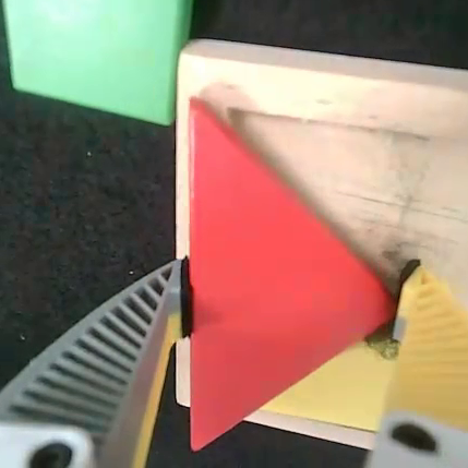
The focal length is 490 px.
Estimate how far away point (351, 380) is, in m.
0.145
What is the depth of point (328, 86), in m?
0.095
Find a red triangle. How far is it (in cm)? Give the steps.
Pixel: (284, 298)
Opposite edges: (190, 274), (372, 273)
Apparent span = √((372 − 190)² + (274 − 273)²) = 182 px
True span ≈ 4.2 cm
Depth = focal length × true span / apparent span = 490 × 4.2 / 182 = 11.3 cm
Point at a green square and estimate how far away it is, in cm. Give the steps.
Pixel: (97, 14)
Opposite edges: (8, 34), (187, 34)
Apparent span = 187 − 8 = 179 px
True span ≈ 3.7 cm
Depth = focal length × true span / apparent span = 490 × 3.7 / 179 = 10.1 cm
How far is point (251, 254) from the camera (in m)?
0.109
